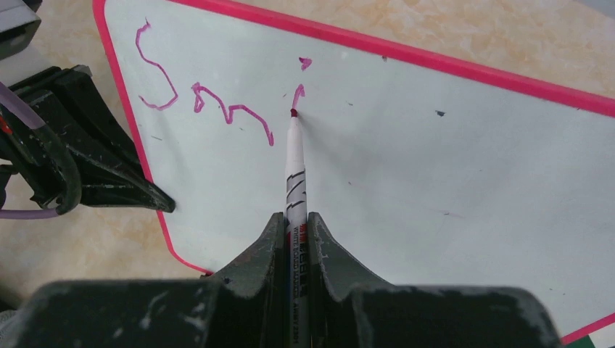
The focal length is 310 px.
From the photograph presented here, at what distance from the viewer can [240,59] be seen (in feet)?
0.537

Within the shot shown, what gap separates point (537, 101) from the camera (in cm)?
13.4

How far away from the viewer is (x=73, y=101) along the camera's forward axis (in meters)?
0.229

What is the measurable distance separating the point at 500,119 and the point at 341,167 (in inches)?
3.35

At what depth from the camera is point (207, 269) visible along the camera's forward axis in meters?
0.333

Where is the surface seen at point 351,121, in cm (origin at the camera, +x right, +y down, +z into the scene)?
(2.3, -2.9, 16.9)

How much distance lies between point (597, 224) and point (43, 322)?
0.734 feet

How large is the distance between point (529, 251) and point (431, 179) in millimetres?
80

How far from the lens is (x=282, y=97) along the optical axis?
0.172m

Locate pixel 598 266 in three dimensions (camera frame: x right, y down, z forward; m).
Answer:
(0.171, 0.053, 0.182)

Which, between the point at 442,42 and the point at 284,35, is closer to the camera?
the point at 284,35

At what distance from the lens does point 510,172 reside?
16.0 centimetres

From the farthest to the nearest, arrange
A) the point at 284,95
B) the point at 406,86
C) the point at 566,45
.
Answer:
the point at 566,45, the point at 284,95, the point at 406,86

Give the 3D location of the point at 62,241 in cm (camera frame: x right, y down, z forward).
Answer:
(-30.4, 8.0, 38.4)

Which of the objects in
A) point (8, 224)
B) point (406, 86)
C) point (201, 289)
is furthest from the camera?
point (8, 224)

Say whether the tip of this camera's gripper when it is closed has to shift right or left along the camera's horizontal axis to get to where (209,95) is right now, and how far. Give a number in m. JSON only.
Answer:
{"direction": "left", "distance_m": 0.054}

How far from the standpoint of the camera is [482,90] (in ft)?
0.453

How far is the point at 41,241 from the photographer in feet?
1.268

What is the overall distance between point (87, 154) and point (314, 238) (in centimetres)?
21.4

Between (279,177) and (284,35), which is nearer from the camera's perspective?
(284,35)

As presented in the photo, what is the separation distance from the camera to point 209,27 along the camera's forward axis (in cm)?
15.7

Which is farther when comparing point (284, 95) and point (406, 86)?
point (284, 95)

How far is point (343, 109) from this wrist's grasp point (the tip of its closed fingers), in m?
0.062

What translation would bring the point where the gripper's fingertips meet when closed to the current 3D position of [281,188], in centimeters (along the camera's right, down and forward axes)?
(-1.4, -1.2, 6.8)

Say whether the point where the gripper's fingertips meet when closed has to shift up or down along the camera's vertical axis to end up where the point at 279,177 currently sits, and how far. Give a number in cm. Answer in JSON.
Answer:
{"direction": "up", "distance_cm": 2.0}

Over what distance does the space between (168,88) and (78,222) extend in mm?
300
